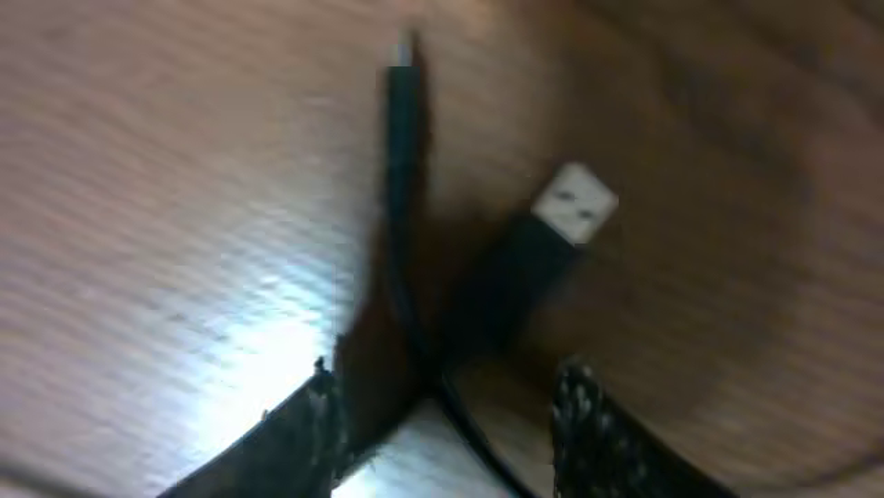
1. Does the USB plug measure less than 3 cm from side to side?
yes
2. If I'm looking through this camera, how far away is the USB plug?
9.5 cm
3. How big is the USB plug along its longest side?
5.1 cm
